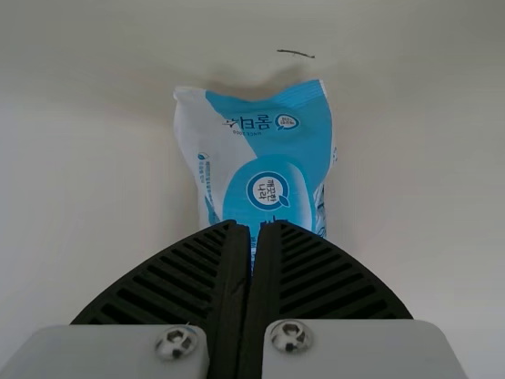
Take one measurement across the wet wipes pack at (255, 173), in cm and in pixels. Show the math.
True span ≈ 6.6 cm
Opposite edges: (194, 177), (328, 169)
Span in pixels = √((328 − 194)² + (177 − 169)²) = 134 px
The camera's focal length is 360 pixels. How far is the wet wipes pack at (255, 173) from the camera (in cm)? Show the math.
Depth = focal length × true span / span in pixels = 360 × 6.6 / 134 = 17.7 cm
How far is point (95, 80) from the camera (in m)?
0.203
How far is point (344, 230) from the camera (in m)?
0.231
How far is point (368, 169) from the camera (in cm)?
22.6
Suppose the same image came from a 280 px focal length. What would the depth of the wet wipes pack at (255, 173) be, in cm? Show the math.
Depth = focal length × true span / span in pixels = 280 × 6.6 / 134 = 13.8 cm
